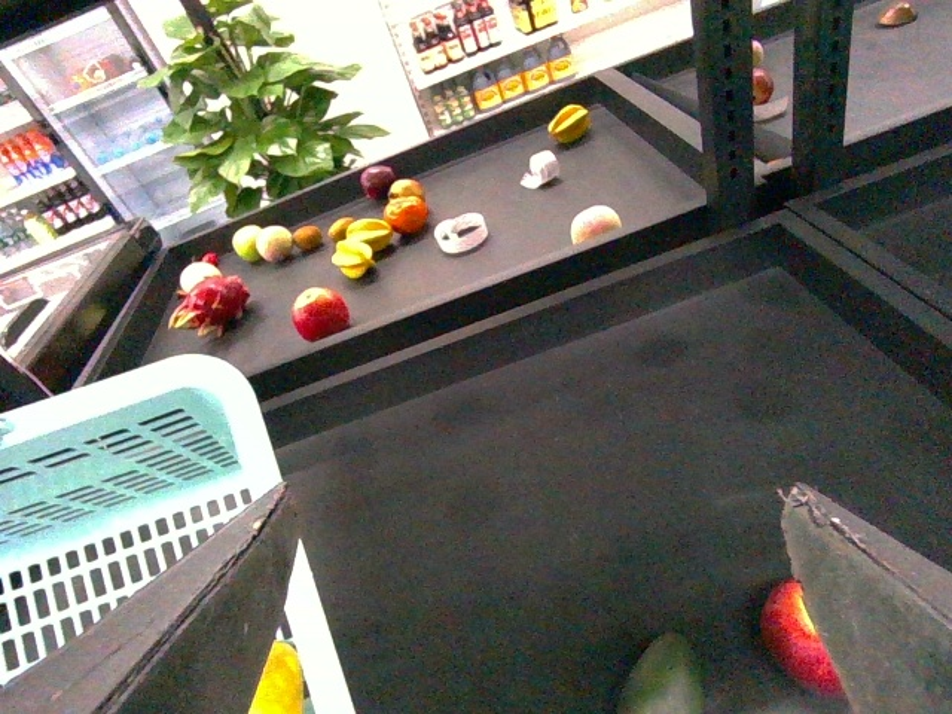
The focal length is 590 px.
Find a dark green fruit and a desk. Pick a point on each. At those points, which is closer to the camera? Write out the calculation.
Dark green fruit: at (661, 682), depth ≈ 42.3 cm
Desk: at (594, 386), depth ≈ 73.0 cm
Compare the depths: 42.3 < 73.0
Answer: dark green fruit
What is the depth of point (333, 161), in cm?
214.8
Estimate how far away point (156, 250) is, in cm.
143.1
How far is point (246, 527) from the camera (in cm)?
8.4
